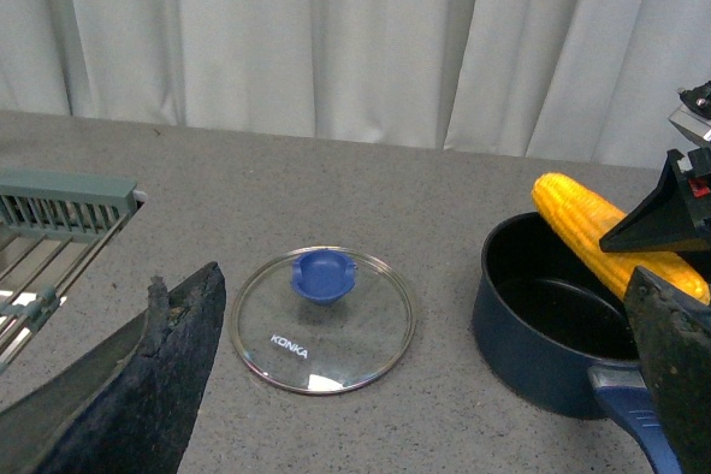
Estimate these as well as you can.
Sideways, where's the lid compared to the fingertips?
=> 2.4 inches left
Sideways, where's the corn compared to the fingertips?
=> 5.5 inches right
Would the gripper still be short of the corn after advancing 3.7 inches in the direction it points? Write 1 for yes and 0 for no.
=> 1
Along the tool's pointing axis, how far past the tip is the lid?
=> 9.8 inches
